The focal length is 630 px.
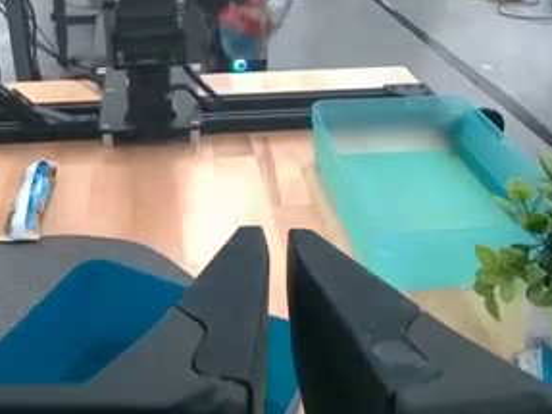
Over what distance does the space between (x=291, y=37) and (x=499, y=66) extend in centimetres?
114.3

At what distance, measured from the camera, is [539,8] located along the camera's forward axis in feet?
13.763

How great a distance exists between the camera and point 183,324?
0.070m

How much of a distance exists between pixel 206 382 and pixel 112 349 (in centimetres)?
44.1

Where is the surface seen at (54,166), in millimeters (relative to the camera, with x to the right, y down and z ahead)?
(-249, -45, 672)

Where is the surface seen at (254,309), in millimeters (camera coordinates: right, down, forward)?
(-3, 12, 75)

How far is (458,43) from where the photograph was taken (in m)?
3.617

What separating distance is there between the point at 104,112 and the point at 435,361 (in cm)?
73.1

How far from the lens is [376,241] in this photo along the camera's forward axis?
54.3 centimetres

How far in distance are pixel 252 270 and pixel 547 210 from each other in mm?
446

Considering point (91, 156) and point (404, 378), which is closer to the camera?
point (404, 378)

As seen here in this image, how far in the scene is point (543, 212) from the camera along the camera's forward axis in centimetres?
48.4

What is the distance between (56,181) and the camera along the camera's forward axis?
66.5 cm

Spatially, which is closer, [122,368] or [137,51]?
[122,368]

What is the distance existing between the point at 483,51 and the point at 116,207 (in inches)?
130.42

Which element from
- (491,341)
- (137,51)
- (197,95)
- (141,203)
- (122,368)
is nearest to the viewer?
(122,368)

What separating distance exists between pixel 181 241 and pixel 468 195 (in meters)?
0.309

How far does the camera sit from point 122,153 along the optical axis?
2.373ft

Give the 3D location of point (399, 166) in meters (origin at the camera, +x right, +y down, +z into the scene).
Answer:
(0.137, -0.048, 0.724)

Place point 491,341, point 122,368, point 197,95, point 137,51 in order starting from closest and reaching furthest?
point 122,368 < point 491,341 < point 137,51 < point 197,95

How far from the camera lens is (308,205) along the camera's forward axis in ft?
2.163

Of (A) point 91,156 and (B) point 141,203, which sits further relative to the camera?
(A) point 91,156

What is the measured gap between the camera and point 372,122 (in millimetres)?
746
